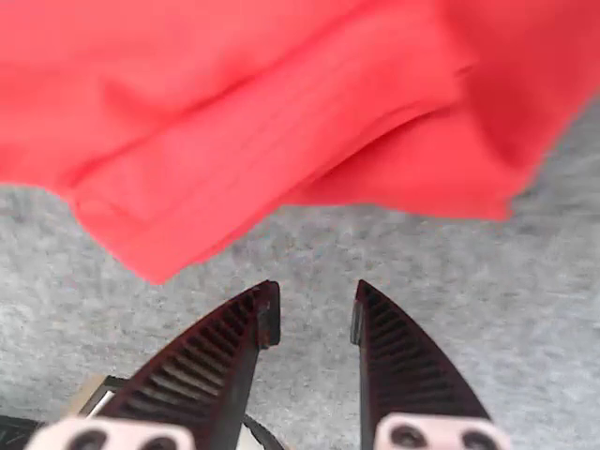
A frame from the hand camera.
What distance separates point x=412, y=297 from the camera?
0.165 m
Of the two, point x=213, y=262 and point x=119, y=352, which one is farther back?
point x=119, y=352
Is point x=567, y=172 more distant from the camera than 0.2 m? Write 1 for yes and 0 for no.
0
